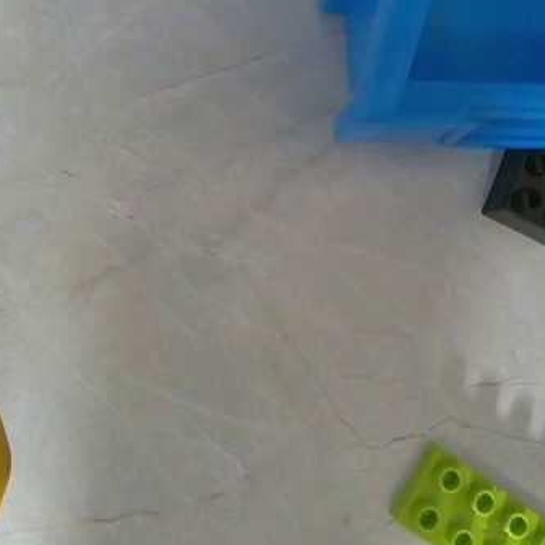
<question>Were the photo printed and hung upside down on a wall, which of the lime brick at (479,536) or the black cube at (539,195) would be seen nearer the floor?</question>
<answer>The black cube.</answer>
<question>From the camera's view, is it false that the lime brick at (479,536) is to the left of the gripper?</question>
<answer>Yes.</answer>
